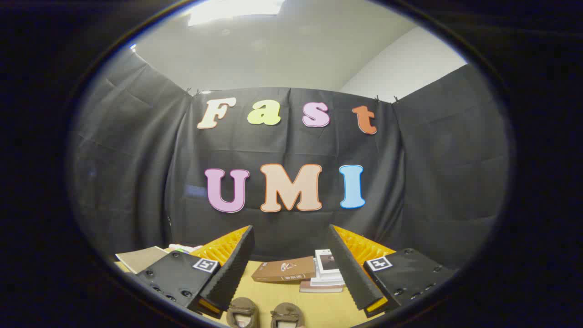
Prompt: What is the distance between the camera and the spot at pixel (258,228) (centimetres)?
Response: Roughly 80.1 cm.

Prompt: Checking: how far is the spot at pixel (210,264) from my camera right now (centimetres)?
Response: Roughly 6.2 cm.

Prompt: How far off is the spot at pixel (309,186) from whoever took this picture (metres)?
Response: Roughly 0.876 m.

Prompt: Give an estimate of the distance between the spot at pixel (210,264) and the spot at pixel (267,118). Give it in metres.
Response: Roughly 1.024 m.

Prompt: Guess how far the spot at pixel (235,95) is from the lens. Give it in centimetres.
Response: Roughly 99.6 cm.

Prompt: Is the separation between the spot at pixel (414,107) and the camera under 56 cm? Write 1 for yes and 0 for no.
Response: 0

